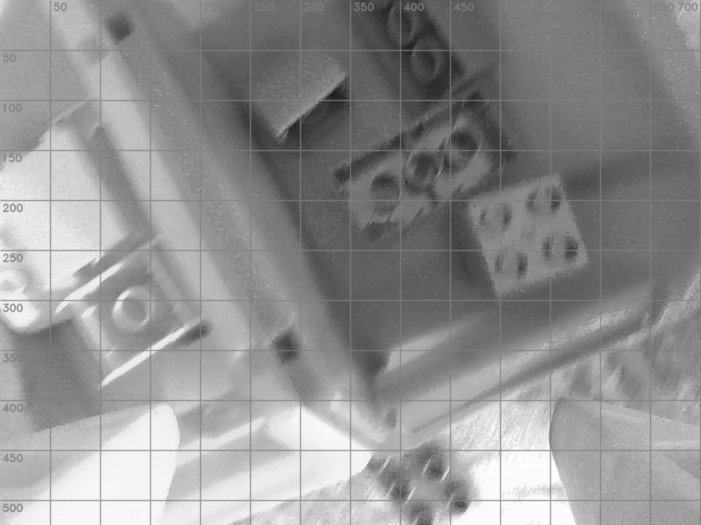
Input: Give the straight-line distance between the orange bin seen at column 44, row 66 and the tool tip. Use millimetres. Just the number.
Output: 149
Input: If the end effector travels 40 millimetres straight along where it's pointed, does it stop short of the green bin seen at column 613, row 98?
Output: yes
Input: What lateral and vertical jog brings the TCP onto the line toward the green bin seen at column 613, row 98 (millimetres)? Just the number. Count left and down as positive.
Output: (-72, -62)
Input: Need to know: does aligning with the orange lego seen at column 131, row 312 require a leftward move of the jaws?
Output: yes
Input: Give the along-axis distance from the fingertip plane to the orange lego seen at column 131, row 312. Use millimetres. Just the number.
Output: 55
